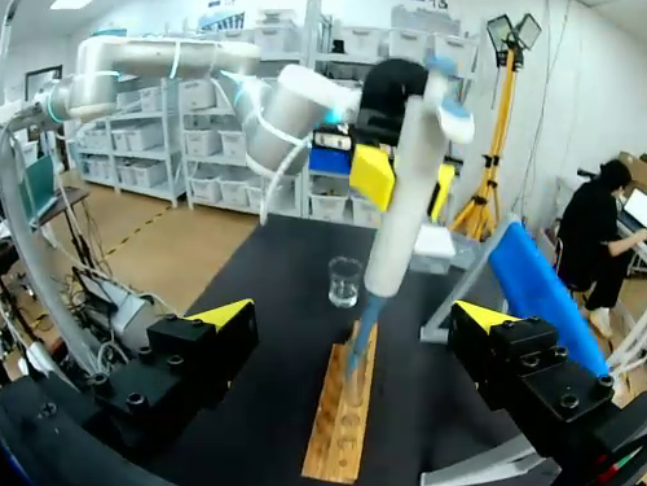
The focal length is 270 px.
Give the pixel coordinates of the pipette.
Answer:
(404, 197)

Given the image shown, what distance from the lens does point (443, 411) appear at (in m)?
0.343

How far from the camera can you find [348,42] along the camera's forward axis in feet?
4.931

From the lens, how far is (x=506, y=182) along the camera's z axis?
208.0cm

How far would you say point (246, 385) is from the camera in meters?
0.389

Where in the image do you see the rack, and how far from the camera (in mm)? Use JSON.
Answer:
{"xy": [338, 424], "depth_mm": 270}

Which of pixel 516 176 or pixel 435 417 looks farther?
pixel 516 176

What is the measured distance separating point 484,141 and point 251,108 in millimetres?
2250

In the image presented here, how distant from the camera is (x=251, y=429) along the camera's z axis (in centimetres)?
32.4

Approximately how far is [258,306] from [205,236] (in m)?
1.789

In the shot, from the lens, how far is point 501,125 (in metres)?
1.395

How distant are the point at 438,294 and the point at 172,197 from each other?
8.748 feet

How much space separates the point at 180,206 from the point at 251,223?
2.935 ft

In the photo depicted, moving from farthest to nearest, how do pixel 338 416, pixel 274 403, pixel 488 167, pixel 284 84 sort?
pixel 488 167 > pixel 274 403 > pixel 284 84 > pixel 338 416

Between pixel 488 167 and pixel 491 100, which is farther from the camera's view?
pixel 491 100

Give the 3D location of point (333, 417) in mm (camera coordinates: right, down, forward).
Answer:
(6, 255, 338)

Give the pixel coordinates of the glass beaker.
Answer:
(346, 281)

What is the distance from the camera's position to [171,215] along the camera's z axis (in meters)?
2.347

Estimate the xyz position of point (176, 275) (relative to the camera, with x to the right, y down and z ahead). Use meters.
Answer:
(-1.023, 0.250, 1.701)

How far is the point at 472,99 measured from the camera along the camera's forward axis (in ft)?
5.532
